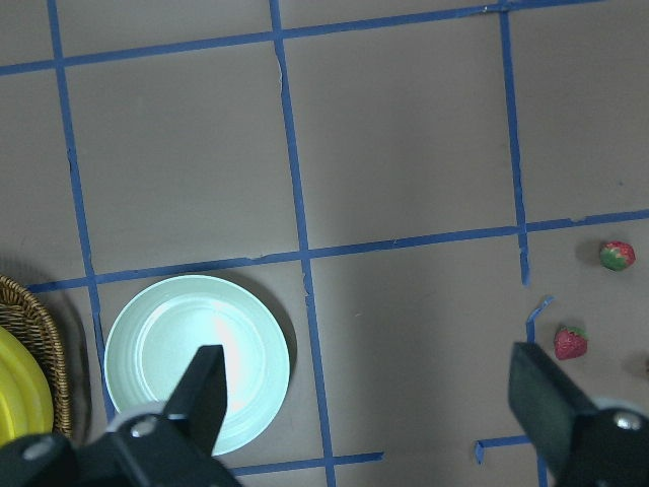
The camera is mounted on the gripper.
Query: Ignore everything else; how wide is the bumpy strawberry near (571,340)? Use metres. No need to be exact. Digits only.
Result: 0.03
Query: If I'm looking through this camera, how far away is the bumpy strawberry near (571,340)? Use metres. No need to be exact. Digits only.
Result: 0.50
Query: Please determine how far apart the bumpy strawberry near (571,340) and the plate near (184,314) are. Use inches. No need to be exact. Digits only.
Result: 16
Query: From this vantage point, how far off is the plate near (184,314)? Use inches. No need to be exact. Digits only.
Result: 20
